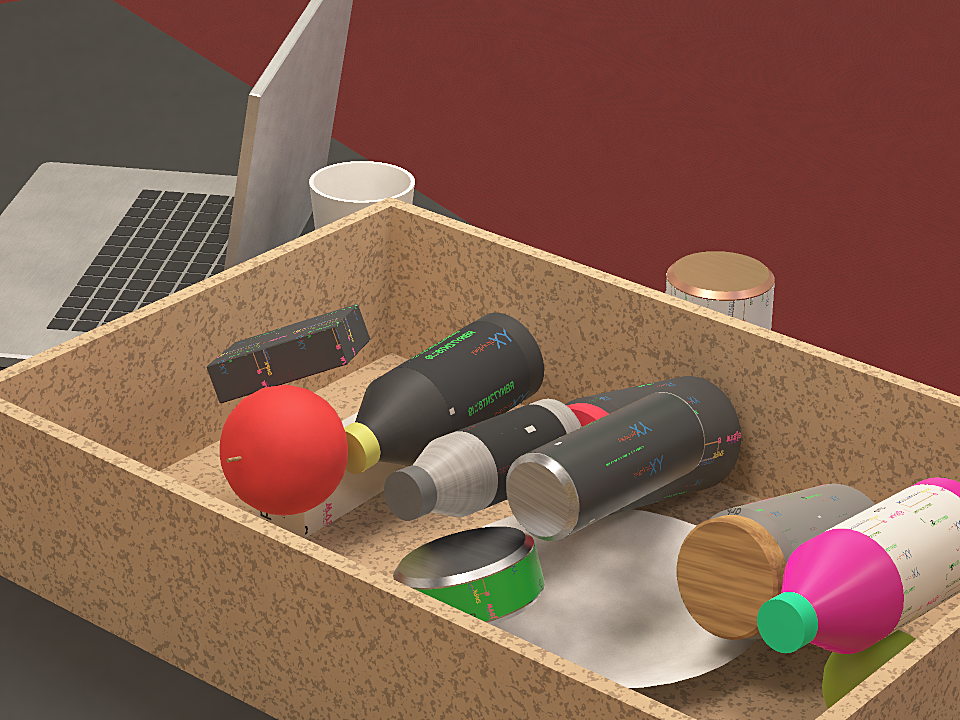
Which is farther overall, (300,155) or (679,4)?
(679,4)

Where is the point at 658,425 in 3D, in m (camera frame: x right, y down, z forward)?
(0.106, 0.039, 1.524)

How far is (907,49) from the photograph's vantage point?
14.888 ft

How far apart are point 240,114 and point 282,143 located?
1.467 feet

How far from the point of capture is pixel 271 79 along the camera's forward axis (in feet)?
5.770

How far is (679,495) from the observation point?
1660 millimetres

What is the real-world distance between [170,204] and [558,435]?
0.633 meters

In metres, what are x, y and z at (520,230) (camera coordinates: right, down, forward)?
(0.060, -0.192, 3.811)

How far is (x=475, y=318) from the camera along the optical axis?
1814 mm

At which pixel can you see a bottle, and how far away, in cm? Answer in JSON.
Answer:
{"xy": [869, 573], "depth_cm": 137.9}

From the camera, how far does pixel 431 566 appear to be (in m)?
1.490

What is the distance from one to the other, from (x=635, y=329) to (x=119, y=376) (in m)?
0.343

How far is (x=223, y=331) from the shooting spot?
5.670ft

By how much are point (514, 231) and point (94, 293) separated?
1900 millimetres

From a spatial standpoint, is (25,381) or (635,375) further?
(635,375)

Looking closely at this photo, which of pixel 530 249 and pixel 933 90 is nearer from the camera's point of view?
pixel 530 249

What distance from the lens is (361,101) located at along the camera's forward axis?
427.1cm

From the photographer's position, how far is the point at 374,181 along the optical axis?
192.0cm
